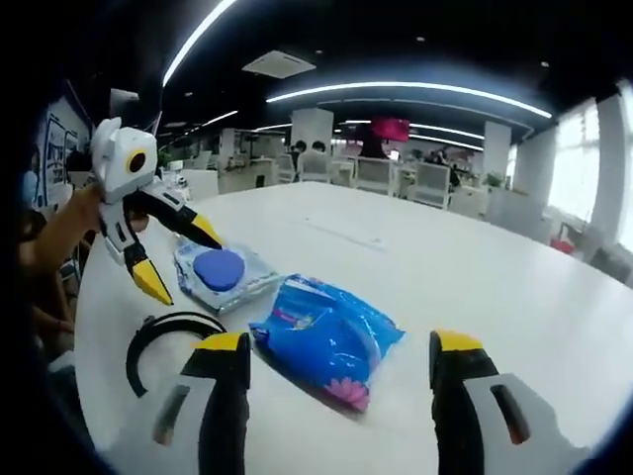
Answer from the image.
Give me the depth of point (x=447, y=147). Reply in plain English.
404 cm, roughly.
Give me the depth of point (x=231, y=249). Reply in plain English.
33 cm, roughly.
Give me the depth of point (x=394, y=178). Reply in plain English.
239 cm, roughly.
